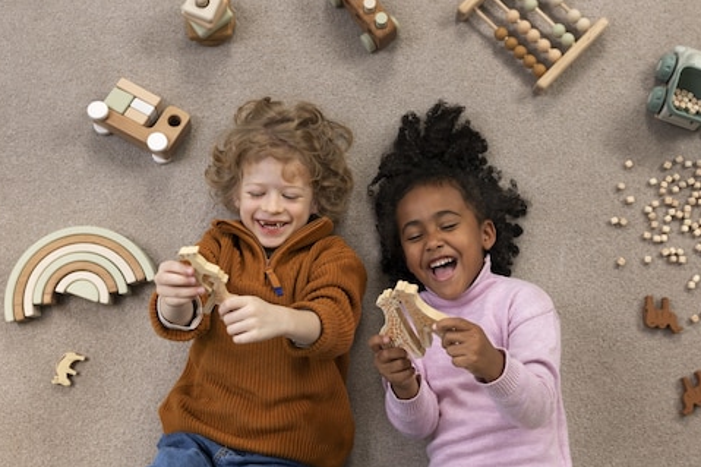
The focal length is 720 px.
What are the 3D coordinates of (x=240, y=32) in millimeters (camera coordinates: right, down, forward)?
(-216, -396, 1424)

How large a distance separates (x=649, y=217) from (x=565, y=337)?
10.7 inches

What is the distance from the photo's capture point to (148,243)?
1380 mm

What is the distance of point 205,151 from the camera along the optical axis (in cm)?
140

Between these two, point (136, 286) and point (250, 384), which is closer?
point (250, 384)

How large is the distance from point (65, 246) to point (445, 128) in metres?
0.73

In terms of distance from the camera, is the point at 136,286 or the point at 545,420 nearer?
the point at 545,420

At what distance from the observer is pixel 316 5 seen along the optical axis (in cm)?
142

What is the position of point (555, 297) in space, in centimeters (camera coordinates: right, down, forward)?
(38, 12, 130)

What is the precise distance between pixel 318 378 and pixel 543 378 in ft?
1.18

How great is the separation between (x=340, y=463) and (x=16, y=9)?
109 cm

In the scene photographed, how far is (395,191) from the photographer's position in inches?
49.8

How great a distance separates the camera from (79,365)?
4.45 ft

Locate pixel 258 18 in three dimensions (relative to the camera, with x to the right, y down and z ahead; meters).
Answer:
(-0.18, -0.43, 1.43)

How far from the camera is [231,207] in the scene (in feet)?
4.28

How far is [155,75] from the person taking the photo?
143 cm

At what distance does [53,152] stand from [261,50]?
1.47 feet

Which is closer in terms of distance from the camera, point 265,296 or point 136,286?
point 265,296

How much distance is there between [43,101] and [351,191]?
64 centimetres

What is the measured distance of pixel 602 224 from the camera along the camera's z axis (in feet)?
4.31

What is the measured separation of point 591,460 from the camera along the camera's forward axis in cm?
126
